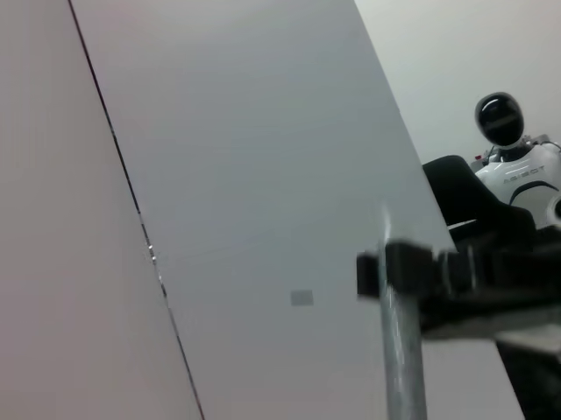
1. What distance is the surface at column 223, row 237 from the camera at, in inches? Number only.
29.1
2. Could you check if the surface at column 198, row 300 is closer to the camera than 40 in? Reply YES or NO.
YES
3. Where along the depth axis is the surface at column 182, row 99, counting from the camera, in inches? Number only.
30.2
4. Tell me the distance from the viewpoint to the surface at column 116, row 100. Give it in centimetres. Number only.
80.4
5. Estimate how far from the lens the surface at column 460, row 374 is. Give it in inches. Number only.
25.1
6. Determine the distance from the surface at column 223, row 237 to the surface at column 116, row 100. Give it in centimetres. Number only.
27.0
